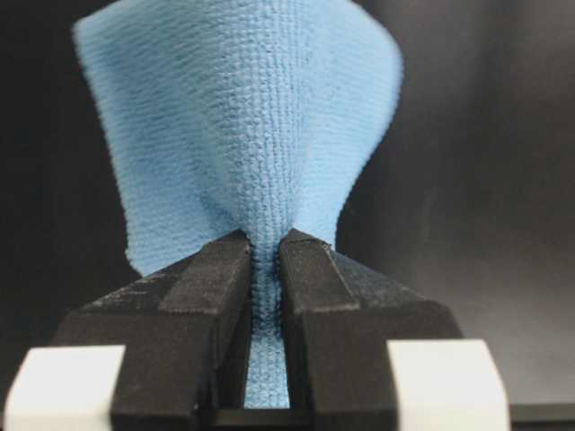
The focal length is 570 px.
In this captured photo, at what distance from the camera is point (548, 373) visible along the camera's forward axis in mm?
291

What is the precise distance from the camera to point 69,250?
29.2cm

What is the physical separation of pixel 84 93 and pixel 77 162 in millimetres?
34

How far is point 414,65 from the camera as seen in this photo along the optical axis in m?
0.27

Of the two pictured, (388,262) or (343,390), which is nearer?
(343,390)

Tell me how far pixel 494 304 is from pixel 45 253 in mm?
230

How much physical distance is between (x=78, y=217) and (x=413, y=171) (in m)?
0.17

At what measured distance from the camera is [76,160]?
28.4 centimetres

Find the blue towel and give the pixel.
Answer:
(246,135)

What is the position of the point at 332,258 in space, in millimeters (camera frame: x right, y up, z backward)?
(12, -10, -124)

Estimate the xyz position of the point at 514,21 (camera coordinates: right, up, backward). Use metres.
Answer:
(0.112, 0.090, -0.269)

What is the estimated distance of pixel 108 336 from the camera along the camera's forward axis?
88 millimetres

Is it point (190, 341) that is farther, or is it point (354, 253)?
point (354, 253)

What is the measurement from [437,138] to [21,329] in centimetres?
23.4

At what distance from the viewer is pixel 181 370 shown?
3.36 inches

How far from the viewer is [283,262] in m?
0.12

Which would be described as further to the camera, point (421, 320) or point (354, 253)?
point (354, 253)

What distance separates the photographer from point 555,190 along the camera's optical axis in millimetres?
280
